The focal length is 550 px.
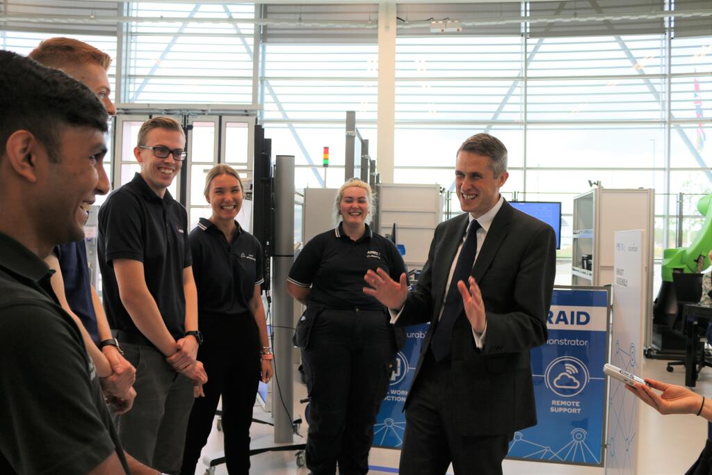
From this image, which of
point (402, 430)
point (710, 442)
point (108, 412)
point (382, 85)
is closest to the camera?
point (108, 412)

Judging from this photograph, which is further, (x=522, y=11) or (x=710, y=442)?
(x=522, y=11)

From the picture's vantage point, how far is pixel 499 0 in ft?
33.7

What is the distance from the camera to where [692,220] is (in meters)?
10.1

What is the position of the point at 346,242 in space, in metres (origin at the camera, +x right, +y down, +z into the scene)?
(-0.05, 0.03, 3.21)

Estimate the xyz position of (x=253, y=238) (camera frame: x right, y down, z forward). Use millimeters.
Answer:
(-569, 4, 3072)

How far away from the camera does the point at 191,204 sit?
10.2m

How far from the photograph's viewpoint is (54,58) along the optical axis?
1.45 meters

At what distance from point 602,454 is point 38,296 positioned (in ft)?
11.3

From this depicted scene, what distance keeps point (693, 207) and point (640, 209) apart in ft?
12.8

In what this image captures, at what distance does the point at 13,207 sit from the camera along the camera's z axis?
2.15 ft

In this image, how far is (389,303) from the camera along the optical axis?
6.57ft

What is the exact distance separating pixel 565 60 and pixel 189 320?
10.5 meters

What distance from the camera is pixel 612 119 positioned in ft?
34.4

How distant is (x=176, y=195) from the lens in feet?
33.4

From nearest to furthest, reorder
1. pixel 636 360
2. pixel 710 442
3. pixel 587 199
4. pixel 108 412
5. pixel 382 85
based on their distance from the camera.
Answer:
pixel 108 412 → pixel 710 442 → pixel 636 360 → pixel 587 199 → pixel 382 85

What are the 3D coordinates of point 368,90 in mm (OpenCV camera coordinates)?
(244, -2956, 11109)

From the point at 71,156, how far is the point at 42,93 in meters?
0.08

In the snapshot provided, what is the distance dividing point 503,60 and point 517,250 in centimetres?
1013

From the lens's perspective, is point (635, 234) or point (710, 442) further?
point (635, 234)

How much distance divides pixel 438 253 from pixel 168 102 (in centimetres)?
1014

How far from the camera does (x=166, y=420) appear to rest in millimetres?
2188

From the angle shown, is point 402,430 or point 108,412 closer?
point 108,412
